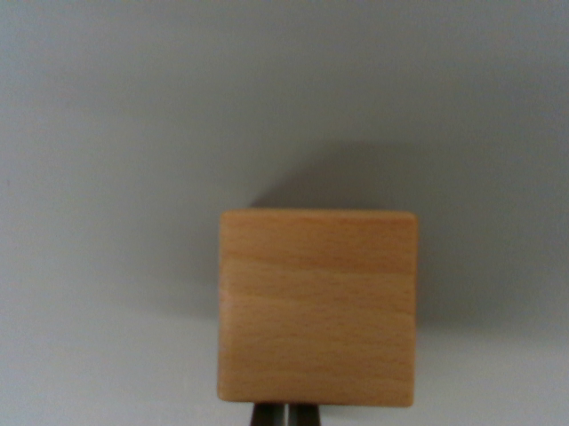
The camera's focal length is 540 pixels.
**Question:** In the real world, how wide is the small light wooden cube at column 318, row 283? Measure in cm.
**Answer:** approx. 4.3 centimetres

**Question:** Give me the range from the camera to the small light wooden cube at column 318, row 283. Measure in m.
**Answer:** approx. 0.120 metres

